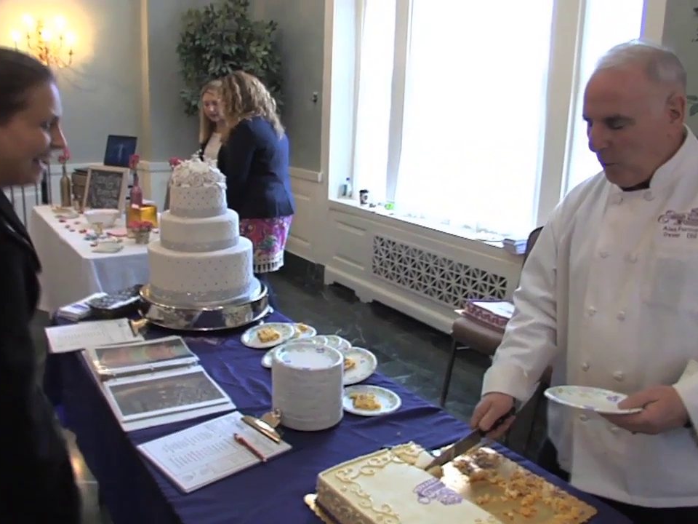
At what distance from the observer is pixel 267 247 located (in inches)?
131

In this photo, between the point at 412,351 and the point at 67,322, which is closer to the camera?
the point at 67,322

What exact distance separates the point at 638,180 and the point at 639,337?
0.95 ft

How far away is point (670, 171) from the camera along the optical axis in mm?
1228

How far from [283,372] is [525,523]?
530 millimetres

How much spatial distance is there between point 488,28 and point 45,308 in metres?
2.97

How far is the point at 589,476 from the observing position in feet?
4.21

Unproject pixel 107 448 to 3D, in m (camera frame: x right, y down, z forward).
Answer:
(-0.55, 0.42, 1.45)

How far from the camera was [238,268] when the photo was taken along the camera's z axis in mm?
1921

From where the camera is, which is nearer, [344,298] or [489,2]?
[489,2]

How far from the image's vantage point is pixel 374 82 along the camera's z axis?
4.67 metres

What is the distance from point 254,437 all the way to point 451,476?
395 millimetres

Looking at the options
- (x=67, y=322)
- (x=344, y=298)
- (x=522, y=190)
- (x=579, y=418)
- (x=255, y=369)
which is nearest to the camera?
(x=579, y=418)

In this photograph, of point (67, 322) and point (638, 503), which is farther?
point (67, 322)

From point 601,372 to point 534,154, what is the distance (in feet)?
7.81

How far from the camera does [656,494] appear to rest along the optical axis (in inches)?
48.2

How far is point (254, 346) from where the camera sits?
1778 millimetres

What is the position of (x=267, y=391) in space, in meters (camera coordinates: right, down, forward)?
(-0.19, 0.30, 1.53)

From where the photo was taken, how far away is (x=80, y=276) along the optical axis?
9.08 ft

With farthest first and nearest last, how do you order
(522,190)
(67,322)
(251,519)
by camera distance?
(522,190) → (67,322) → (251,519)

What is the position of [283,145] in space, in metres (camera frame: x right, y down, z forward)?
(-0.33, -0.59, 3.31)

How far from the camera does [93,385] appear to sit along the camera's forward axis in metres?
1.55

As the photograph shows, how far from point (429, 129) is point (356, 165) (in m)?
0.92
